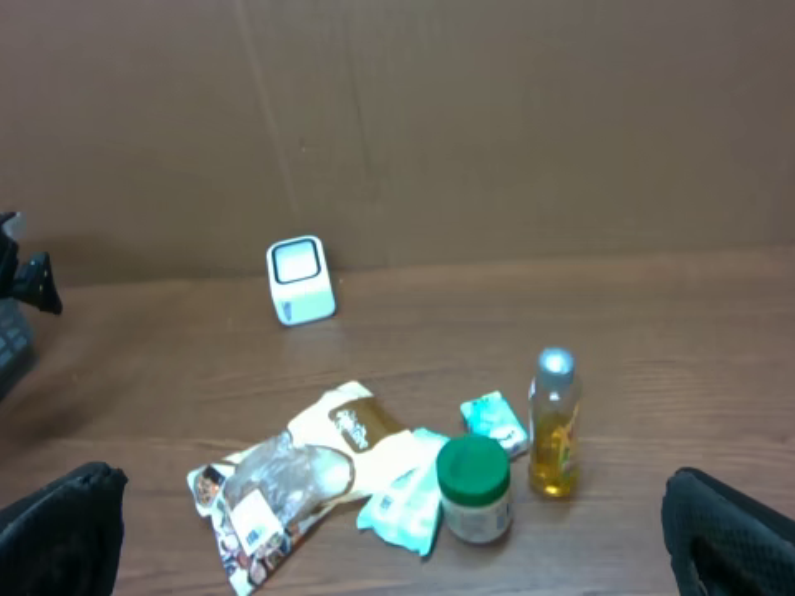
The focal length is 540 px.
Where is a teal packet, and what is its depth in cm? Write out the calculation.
Position in the image: (401, 510)
Endpoints: (391, 541), (433, 432)
Span in the image = sqrt((433 - 391)^2 + (541 - 432)^2) = 117 px
Physical span ≈ 12.0 cm
Distance from the camera = focal length * physical span / span in the image = 540 * 12.0 / 117 = 55.4 cm
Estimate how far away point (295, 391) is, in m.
0.71
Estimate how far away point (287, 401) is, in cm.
69.8
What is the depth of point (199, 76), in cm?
79.0
